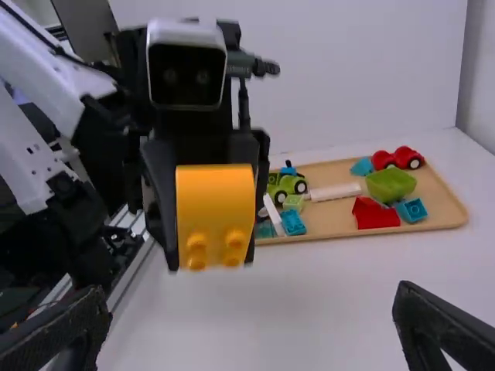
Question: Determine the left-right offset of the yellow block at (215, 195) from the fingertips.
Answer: 1.4 cm left to line up with the yellow block at (215, 195).

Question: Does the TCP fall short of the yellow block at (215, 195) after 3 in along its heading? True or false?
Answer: false

